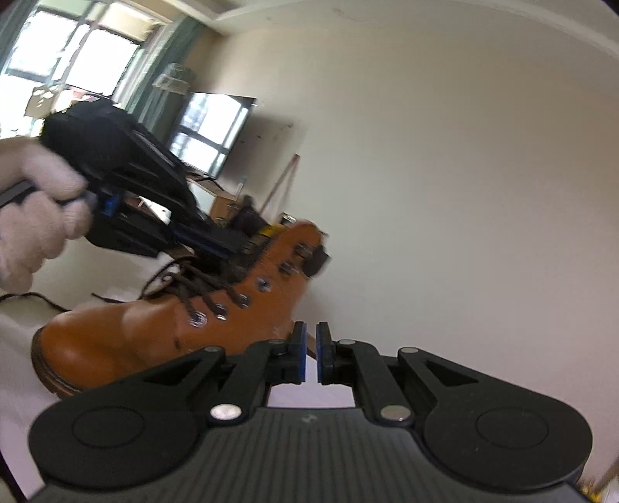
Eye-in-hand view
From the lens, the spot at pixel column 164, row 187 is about 0.16 m away.
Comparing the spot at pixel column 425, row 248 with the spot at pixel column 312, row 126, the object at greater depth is the spot at pixel column 312, row 126.
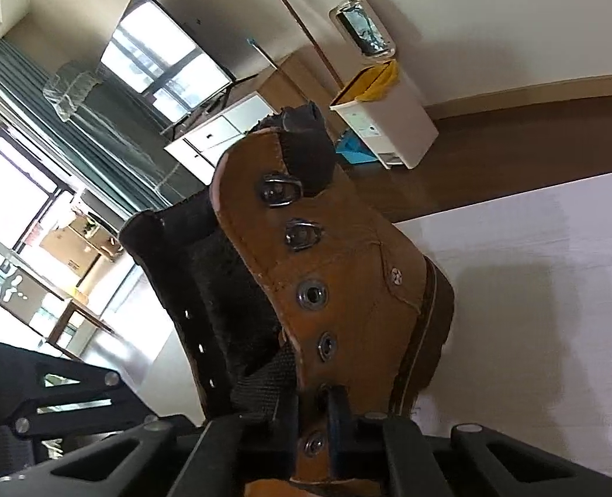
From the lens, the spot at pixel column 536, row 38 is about 1.20 m away.
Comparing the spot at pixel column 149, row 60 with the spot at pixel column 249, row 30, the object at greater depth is the spot at pixel column 149, row 60.
